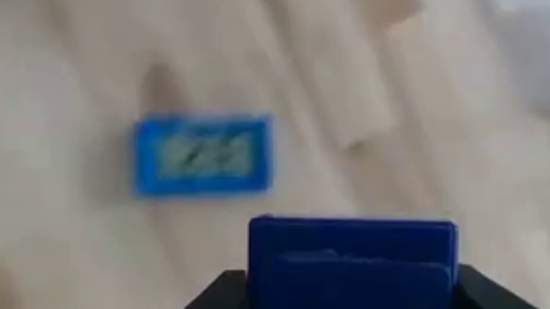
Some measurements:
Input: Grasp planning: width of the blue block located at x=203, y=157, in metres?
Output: Around 0.035 m
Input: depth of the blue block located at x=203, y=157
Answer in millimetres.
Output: Around 278 mm
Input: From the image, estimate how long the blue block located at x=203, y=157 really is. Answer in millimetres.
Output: Around 63 mm
